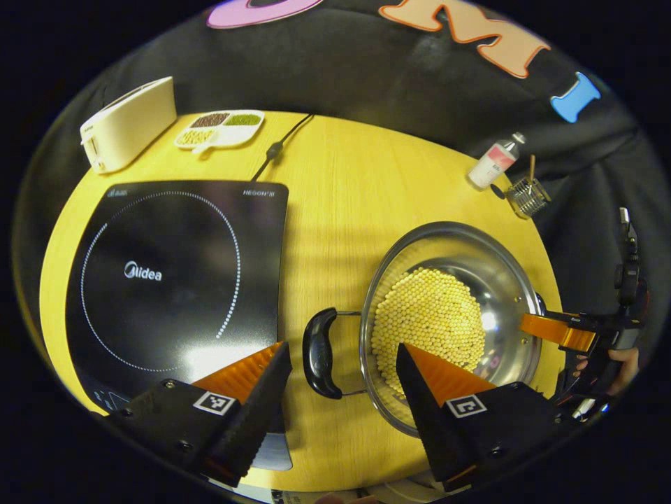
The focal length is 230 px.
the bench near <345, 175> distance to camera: 33.6 cm.
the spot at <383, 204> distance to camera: 32.2 cm.
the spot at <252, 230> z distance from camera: 19.7 cm.
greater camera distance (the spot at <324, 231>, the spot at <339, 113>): The spot at <339, 113>.
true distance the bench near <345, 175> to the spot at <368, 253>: 15.4 cm.
